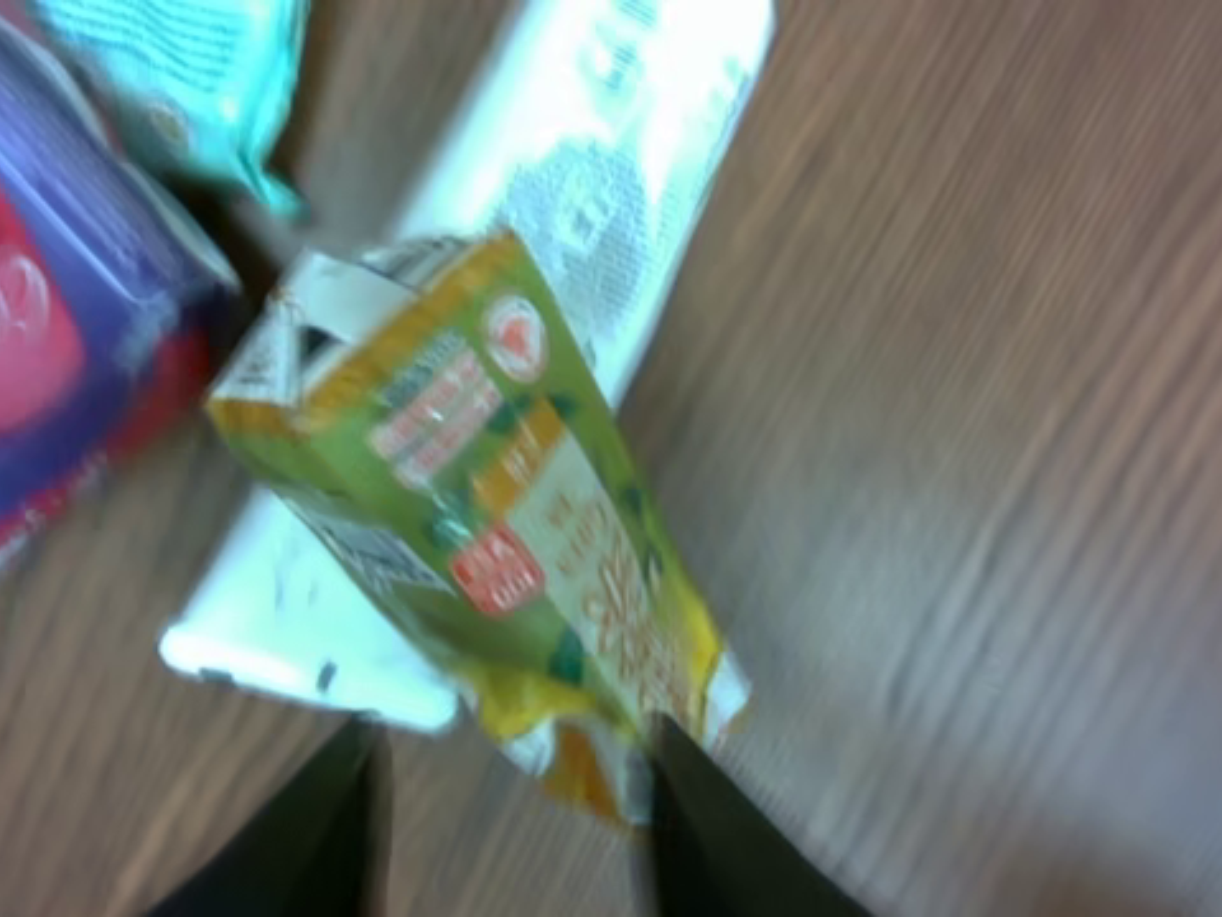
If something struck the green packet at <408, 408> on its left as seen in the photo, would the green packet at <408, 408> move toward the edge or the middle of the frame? The middle
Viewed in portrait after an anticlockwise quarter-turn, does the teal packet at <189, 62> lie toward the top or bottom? Bottom
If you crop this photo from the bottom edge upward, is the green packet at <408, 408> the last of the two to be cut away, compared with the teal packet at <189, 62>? No
